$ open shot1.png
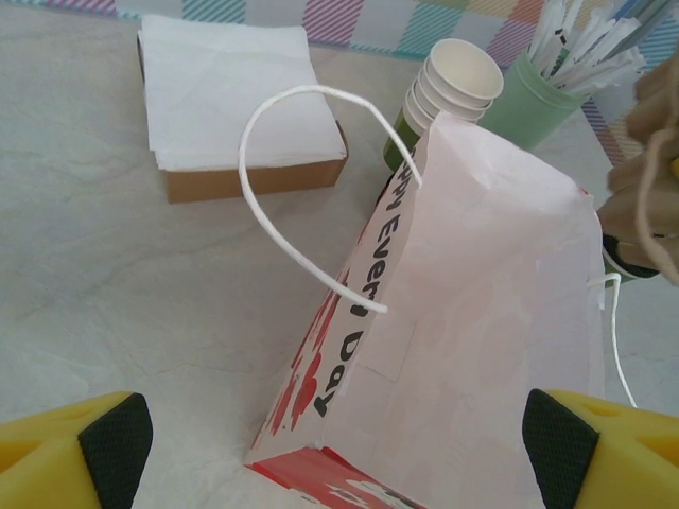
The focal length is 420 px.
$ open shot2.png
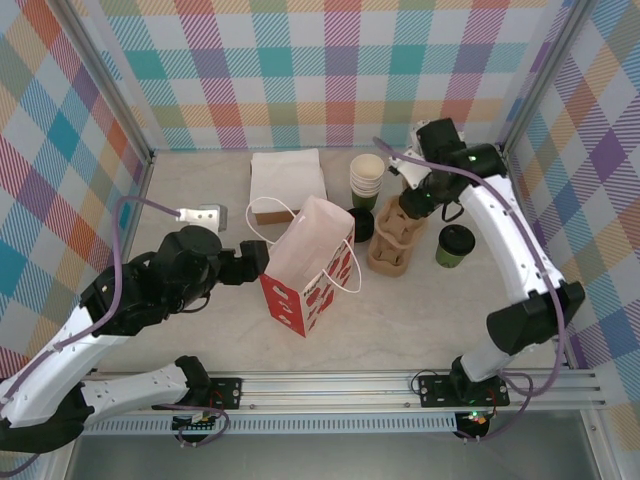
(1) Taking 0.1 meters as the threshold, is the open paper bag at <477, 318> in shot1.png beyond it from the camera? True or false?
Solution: True
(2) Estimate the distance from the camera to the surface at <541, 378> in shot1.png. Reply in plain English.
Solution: It's about 0.243 meters away.
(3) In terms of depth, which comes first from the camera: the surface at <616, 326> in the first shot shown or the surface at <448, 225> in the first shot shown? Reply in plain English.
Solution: The surface at <448, 225> in the first shot shown is closest.
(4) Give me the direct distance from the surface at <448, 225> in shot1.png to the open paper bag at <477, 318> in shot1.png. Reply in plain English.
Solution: Roughly 0.081 meters in a straight line.
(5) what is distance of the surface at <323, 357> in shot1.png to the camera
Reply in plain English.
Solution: 0.212 meters from the camera.
